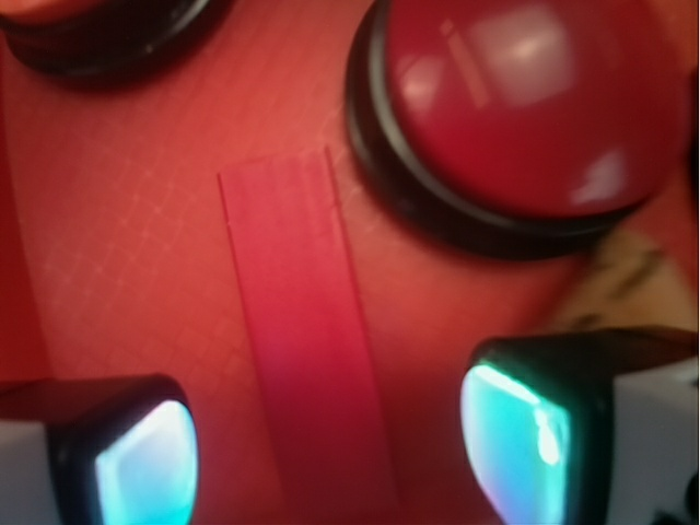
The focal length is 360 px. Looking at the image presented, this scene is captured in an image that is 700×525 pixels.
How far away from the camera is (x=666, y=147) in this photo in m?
0.069

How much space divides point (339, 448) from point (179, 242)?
7.0 centimetres

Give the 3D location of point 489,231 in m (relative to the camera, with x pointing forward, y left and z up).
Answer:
(0.080, -0.035, 0.008)

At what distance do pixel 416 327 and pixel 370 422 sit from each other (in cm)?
2.8

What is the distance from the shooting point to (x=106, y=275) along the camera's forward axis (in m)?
0.103

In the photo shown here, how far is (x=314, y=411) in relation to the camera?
0.276 feet

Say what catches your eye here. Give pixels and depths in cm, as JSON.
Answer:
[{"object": "block", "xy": [302, 327], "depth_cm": 8.5}, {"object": "dark-red dome button", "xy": [525, 98], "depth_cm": 6.7}]

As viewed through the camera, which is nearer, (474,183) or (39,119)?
(474,183)

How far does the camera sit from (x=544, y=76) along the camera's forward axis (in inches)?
2.63

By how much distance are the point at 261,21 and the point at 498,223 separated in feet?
0.288

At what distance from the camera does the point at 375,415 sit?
8.3 cm

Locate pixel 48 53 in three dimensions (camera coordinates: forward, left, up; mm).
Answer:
(92, 80, 61)

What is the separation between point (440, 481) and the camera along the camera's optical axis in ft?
0.315

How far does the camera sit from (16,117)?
106mm

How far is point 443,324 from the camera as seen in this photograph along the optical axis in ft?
0.317

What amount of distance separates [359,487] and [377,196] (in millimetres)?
73

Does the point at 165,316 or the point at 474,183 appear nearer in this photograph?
the point at 474,183
